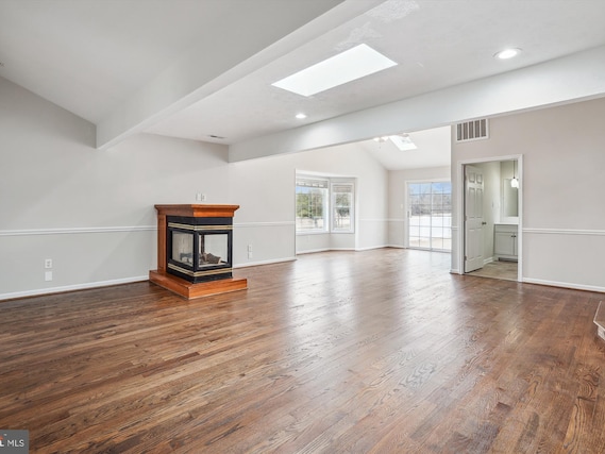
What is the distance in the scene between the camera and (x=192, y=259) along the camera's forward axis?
4426 mm

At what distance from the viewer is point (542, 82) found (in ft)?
9.42

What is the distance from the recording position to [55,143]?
4.35 metres

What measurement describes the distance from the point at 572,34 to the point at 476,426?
272cm

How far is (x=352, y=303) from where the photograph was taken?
4.08 metres

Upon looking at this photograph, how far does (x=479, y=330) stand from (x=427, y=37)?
8.47 ft

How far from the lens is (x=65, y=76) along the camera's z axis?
11.4 feet

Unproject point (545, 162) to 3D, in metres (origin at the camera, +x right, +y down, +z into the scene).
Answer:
(3.58, -0.96, 4.95)

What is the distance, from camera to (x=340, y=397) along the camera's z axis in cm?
203

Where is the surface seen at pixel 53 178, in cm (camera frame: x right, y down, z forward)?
(-333, -65, 435)

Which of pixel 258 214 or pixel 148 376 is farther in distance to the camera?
pixel 258 214

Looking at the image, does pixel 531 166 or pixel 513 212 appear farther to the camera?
pixel 513 212

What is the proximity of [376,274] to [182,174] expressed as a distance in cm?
384

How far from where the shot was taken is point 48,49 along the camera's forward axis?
2992mm

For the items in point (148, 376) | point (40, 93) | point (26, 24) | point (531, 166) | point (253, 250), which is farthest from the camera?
point (253, 250)

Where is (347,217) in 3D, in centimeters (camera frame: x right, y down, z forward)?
(126, -27, 939)

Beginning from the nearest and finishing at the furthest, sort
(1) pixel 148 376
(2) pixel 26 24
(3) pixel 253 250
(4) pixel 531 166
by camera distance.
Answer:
1. (1) pixel 148 376
2. (2) pixel 26 24
3. (4) pixel 531 166
4. (3) pixel 253 250

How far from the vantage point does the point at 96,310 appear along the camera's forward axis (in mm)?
3700

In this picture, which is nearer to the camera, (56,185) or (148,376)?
(148,376)

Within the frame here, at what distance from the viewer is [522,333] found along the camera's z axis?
10.1ft

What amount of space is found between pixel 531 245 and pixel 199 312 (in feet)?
16.1

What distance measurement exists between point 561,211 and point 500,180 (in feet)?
9.83

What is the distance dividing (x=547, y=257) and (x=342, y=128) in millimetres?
3621
